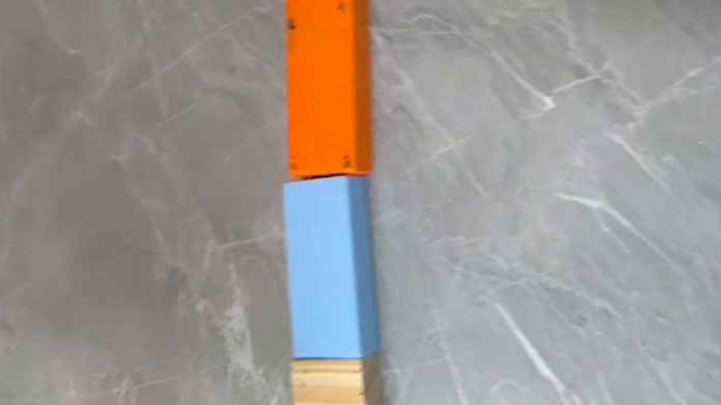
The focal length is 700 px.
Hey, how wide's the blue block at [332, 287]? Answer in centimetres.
3.2 cm
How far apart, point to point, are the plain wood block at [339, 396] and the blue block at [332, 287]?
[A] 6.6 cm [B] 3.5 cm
[B]
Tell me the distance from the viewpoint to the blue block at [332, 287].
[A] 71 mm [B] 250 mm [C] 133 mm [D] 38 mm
[B]
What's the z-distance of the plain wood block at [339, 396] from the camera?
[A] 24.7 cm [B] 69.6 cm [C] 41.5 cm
[A]
